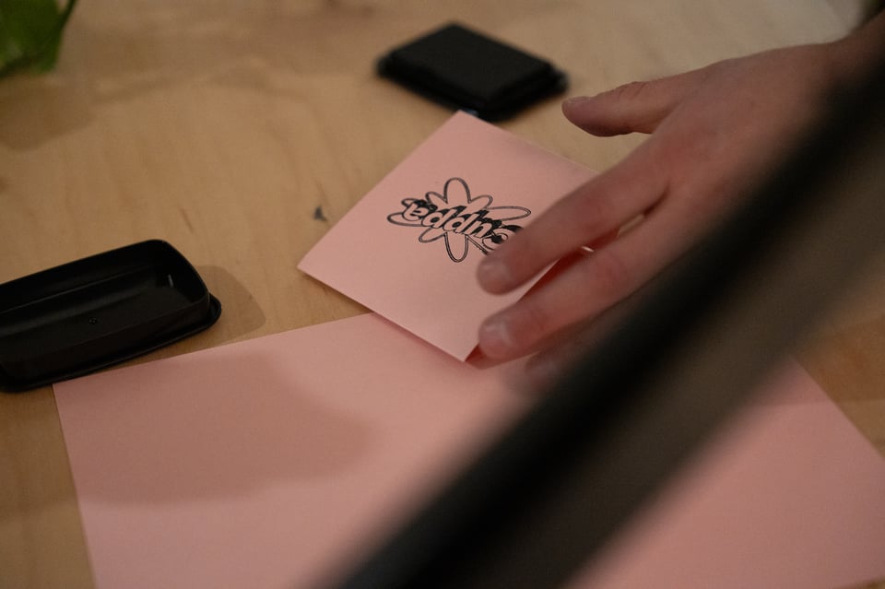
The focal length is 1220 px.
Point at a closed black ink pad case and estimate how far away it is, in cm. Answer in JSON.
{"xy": [472, 73], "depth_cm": 63.9}
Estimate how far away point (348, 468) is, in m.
0.483
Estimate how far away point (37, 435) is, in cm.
49.4
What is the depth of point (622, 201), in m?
0.500
